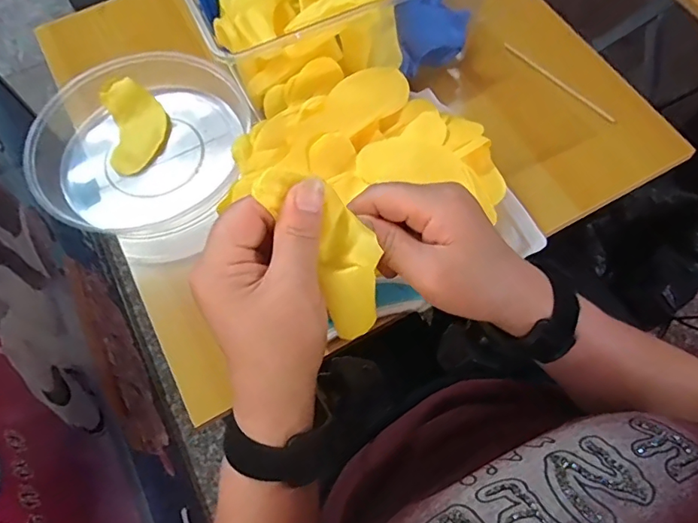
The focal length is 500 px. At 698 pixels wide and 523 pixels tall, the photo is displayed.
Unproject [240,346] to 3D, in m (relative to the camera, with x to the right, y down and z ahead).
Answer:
(-0.055, 0.044, 0.262)

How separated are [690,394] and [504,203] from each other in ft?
0.85

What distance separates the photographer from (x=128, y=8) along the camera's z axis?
0.71 metres

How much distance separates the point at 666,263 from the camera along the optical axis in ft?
2.58

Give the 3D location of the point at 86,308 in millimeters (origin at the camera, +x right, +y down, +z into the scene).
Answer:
(-412, 77, 827)

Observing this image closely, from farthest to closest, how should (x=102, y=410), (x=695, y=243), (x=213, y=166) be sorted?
(x=695, y=243)
(x=102, y=410)
(x=213, y=166)

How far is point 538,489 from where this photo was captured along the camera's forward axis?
254 millimetres

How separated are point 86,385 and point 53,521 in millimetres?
227

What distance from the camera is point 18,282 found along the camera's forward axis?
0.67 metres

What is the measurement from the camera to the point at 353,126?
19.37 inches

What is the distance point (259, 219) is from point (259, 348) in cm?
6.8

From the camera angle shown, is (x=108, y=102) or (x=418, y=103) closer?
(x=418, y=103)

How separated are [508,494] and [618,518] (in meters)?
0.06

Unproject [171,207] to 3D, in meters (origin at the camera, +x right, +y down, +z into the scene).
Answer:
(-0.187, -0.057, 0.556)

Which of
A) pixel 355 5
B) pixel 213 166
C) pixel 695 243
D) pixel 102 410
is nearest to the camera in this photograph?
pixel 355 5

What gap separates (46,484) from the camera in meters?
0.51

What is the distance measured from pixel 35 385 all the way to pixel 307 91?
442 mm

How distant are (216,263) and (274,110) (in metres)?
0.29

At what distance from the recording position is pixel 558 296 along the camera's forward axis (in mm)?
311

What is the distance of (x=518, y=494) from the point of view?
25.5cm

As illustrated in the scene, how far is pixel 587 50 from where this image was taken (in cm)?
58.9
